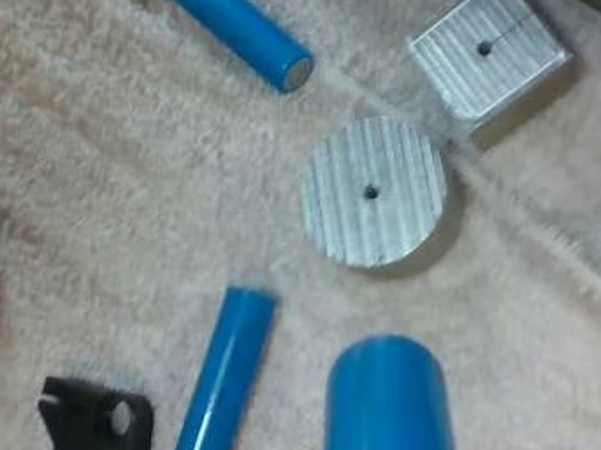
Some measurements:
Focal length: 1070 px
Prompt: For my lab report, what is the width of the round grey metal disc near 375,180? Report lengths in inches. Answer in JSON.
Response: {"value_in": 1.9}

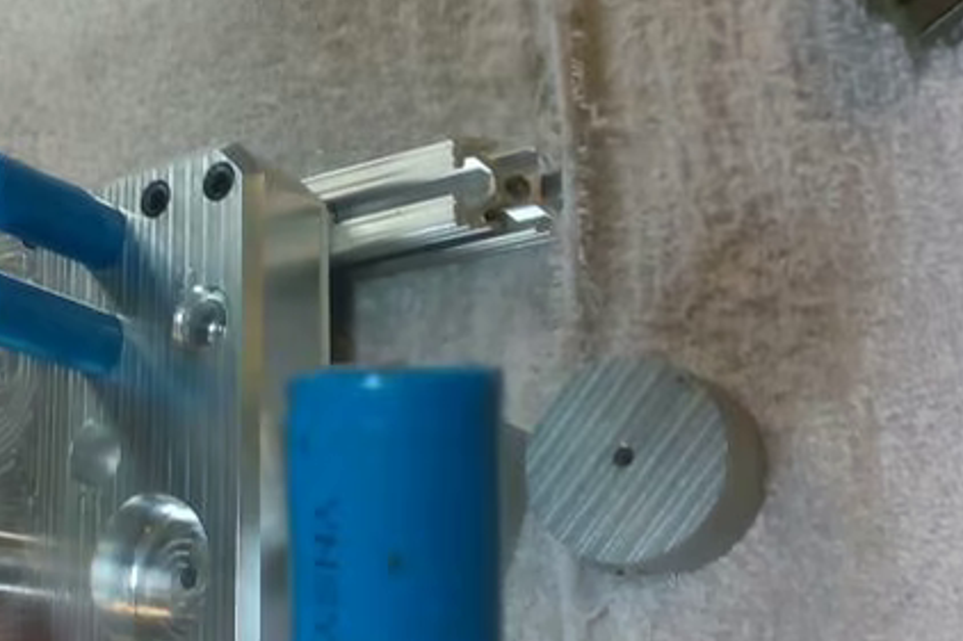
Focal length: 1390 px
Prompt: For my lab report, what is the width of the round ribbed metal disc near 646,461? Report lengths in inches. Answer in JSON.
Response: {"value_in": 2.1}

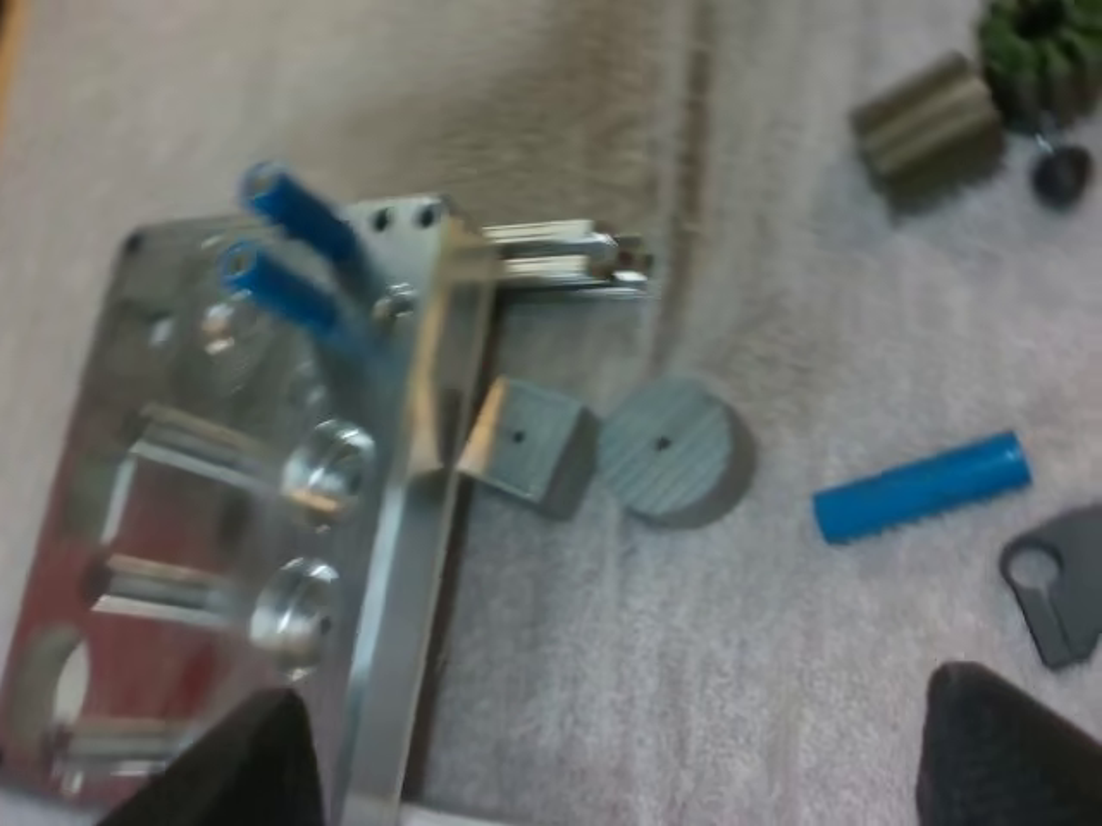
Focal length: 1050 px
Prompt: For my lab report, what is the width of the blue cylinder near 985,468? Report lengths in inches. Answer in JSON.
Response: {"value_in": 0.7}

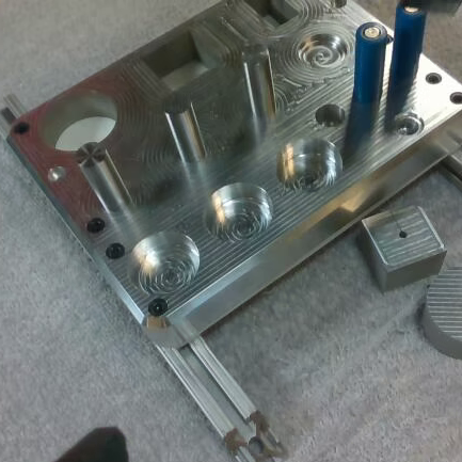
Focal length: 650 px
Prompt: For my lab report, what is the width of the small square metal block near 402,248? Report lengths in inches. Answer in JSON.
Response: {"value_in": 1.8}

